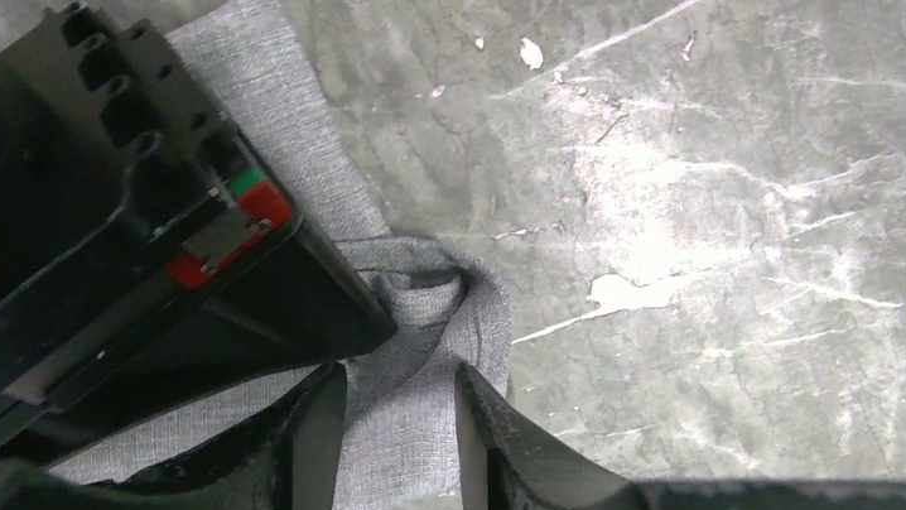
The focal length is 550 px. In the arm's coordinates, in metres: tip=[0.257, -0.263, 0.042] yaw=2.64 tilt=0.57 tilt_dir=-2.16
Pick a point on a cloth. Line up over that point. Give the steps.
Cloth: pixel (443, 297)
Spot straight below the gripper: (397, 328)
Gap right in the image ≈ 0.014 m
Gap up in the image ≈ 0.014 m
Image right, in the arm's axes = (cos(yaw), sin(yaw)) = (cos(2.64), sin(2.64)) = (-0.877, 0.481)
Image up, in the arm's axes = (-sin(yaw), cos(yaw)) = (-0.481, -0.877)
Move = gap right × image right + gap up × image up = 0.014 × (-0.877, 0.481) + 0.014 × (-0.481, -0.877) = (-0.019, -0.006) m
Target = tip + move = (0.257, -0.263) + (-0.019, -0.006) = (0.238, -0.269) m
Length of the move = √((-0.019)² + (-0.006)²) = 0.01992 m
Lined up to begin with (within 0.02 m)? 0.01992 < 0.02, so yes
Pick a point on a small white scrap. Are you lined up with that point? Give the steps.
Small white scrap: pixel (531, 56)
Spot straight below the gripper: (397, 328)
Gap right in the image ≈ 0.039 m
Gap up in the image ≈ 0.083 m
Image right, in the arm's axes = (cos(yaw), sin(yaw)) = (cos(2.64), sin(2.64)) = (-0.877, 0.481)
Image up, in the arm's axes = (-sin(yaw), cos(yaw)) = (-0.481, -0.877)
Move = gap right × image right + gap up × image up = 0.039 × (-0.877, 0.481) + 0.083 × (-0.481, -0.877) = (-0.074, -0.054) m
Target = tip + move = (0.257, -0.263) + (-0.074, -0.054) = (0.183, -0.317) m
Length of the move = √((-0.074)² + (-0.054)²) = 0.092 m
Lined up (within 0.02 m)? 0.092 ≥ 0.02, so no
